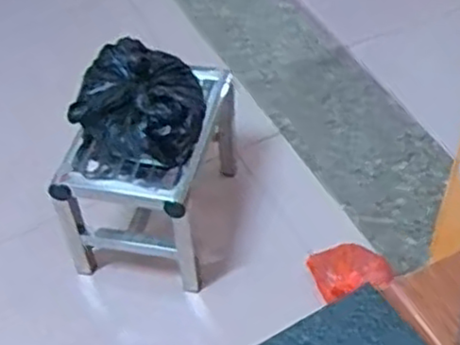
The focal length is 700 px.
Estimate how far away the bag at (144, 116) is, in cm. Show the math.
Edge pixels: (80, 85), (198, 137)
Physical size ≈ 19.0 cm
Apparent size = √((198 − 80)² + (137 − 85)²) = 129 px
Depth = focal length × physical size / apparent size = 700 × 19.0 / 129 = 103.1 cm
